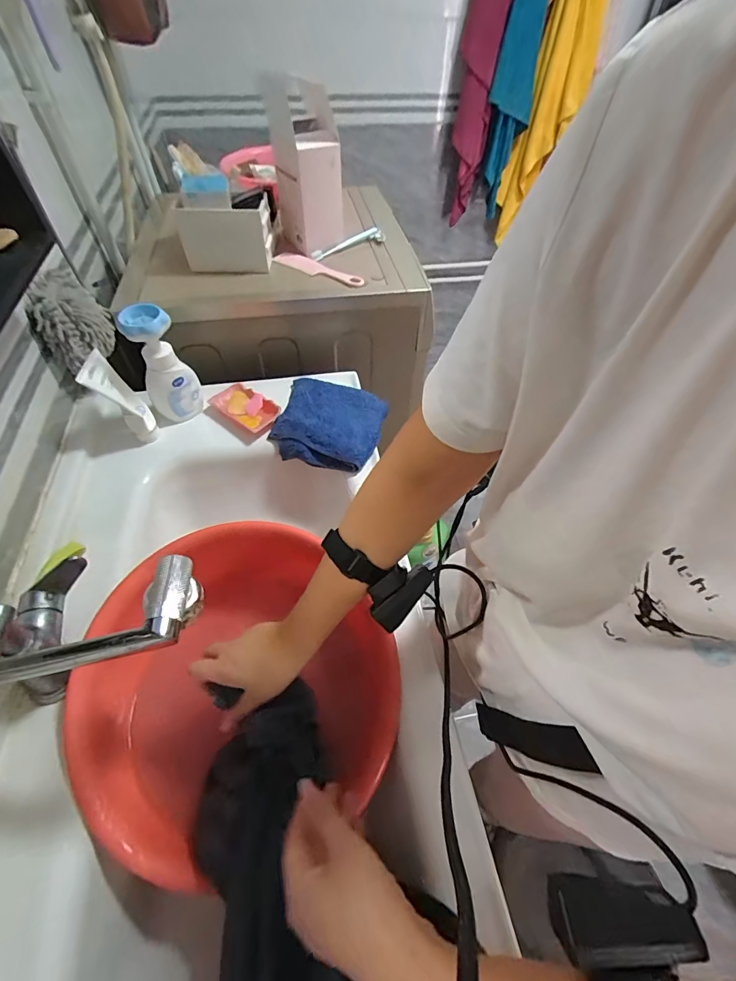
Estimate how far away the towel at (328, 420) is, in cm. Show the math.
Endpoints: (276, 418), (379, 441)
Actual size ≈ 18.8 cm
Size in the image = √((379 - 276)² + (441 - 418)²) = 106 px
Focal length ≈ 410 px
Depth = focal length · actual size / size in the image = 410 · 18.8 / 106 = 72.7 cm
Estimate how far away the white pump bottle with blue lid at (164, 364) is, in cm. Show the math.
Endpoints: (132, 304), (187, 421)
Actual size ≈ 20.6 cm
Size in the image = √((187 - 132)² + (421 - 304)²) = 129 px
Depth = focal length · actual size / size in the image = 410 · 20.6 / 129 = 65.5 cm
